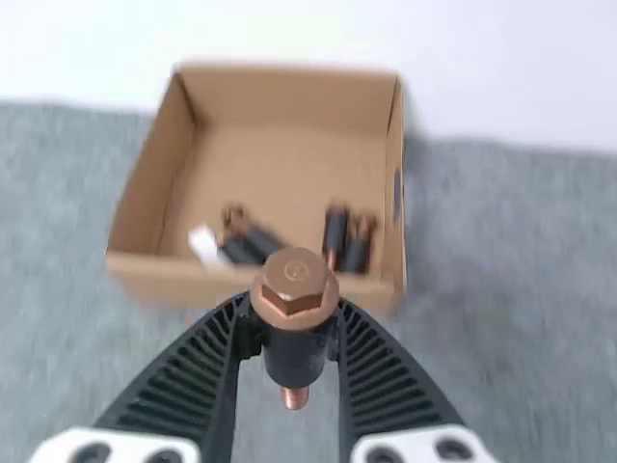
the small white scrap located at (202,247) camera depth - 14.1 inches
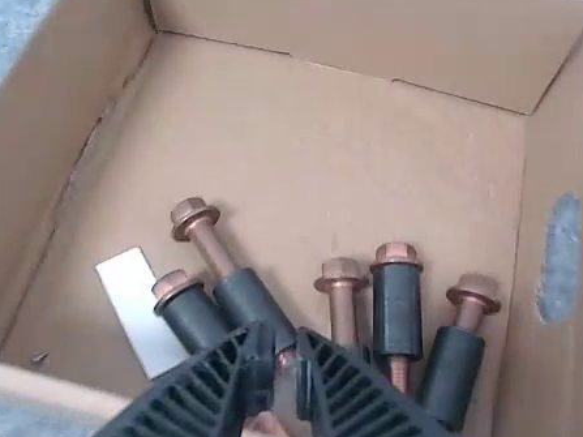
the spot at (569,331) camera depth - 7.1 inches
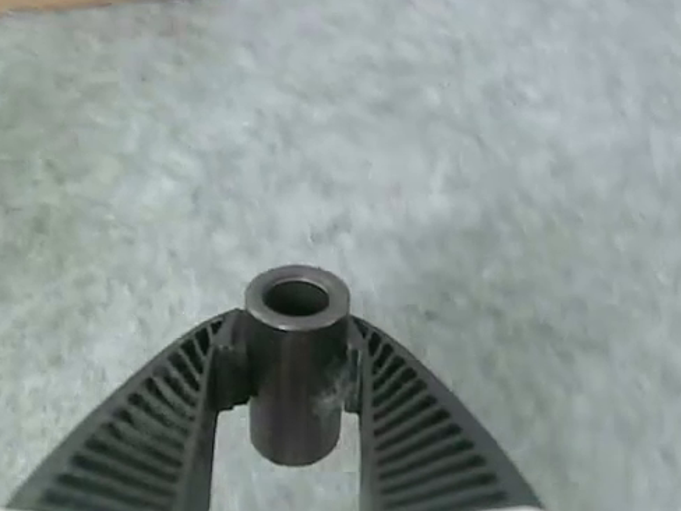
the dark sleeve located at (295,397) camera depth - 4.7 inches
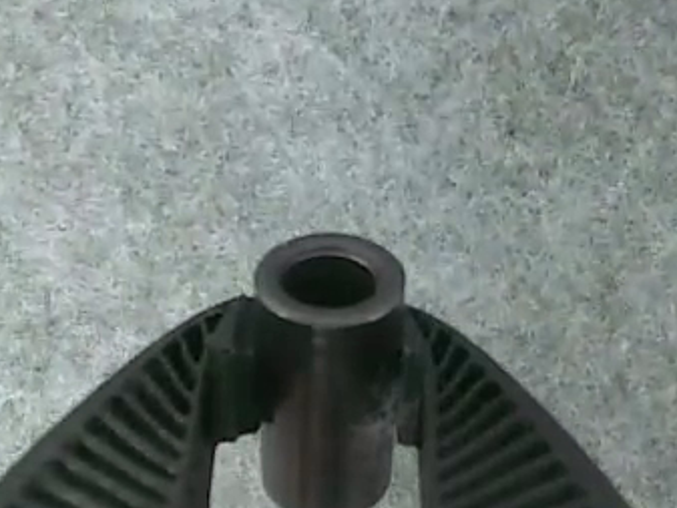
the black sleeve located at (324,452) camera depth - 5.0 inches
